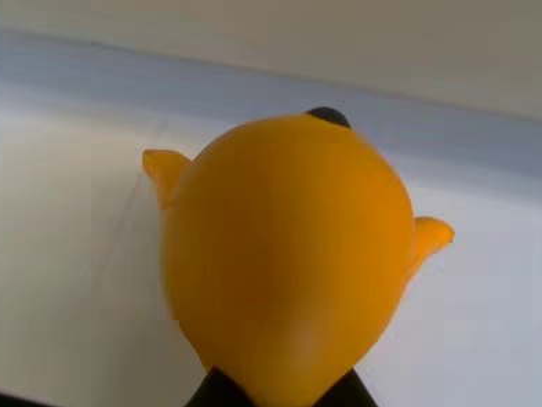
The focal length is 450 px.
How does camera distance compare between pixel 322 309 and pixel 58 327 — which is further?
pixel 58 327

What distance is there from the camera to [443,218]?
8.55 inches

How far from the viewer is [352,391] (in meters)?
0.075

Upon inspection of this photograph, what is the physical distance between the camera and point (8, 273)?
0.622 feet

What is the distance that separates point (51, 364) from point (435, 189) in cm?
19.1

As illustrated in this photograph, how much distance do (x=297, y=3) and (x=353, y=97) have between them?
0.062 meters

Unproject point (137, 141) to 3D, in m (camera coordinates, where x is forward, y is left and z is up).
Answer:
(0.235, 0.071, 0.033)

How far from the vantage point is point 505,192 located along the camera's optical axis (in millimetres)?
228

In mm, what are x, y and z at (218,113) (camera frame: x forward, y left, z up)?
(248, 29, 49)

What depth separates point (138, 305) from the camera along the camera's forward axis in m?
0.185

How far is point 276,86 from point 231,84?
0.087 feet

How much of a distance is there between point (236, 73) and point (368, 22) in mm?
81

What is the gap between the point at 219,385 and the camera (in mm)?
74

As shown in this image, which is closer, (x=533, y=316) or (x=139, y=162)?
(x=533, y=316)

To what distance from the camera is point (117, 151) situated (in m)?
0.231

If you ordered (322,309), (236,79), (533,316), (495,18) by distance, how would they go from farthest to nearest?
(236,79) > (495,18) > (533,316) > (322,309)

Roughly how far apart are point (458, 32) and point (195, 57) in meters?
0.145

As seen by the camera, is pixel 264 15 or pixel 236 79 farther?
pixel 236 79

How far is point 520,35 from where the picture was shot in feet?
0.716

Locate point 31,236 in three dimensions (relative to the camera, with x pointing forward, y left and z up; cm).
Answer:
(20.0, 11.0, -1.5)

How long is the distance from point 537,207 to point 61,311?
227 mm

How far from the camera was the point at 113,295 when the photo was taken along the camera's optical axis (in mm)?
186

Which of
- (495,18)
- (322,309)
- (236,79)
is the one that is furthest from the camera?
(236,79)
